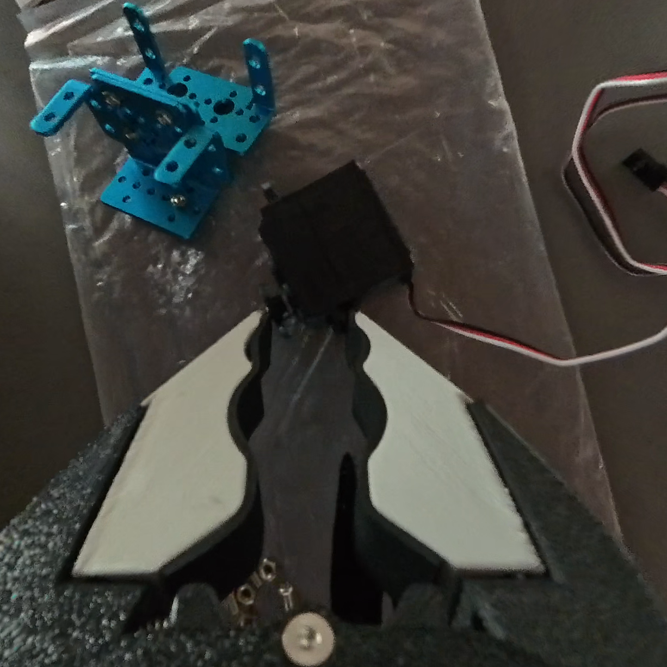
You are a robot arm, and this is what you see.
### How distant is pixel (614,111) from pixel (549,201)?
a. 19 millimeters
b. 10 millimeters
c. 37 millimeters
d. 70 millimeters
c

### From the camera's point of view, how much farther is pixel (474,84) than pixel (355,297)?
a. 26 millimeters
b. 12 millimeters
a

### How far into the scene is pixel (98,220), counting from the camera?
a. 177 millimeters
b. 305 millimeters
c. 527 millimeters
a

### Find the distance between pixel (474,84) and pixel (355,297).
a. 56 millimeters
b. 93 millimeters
b

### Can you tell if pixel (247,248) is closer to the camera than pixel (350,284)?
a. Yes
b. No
b

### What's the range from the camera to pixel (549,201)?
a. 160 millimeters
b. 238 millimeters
a

